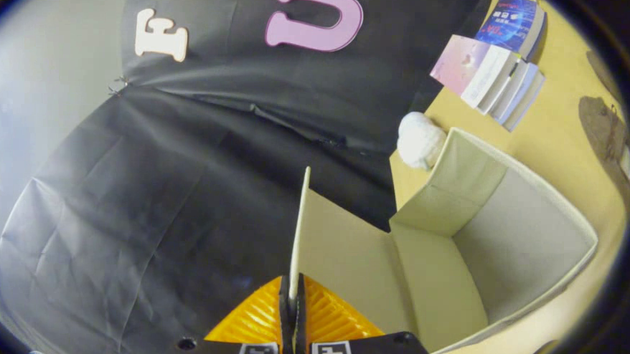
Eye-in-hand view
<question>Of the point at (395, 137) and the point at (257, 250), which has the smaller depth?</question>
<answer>The point at (257, 250)</answer>
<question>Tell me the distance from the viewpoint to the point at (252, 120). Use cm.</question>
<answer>Roughly 88.7 cm</answer>
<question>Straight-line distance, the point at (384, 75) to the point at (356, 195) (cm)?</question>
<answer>Roughly 50.2 cm</answer>
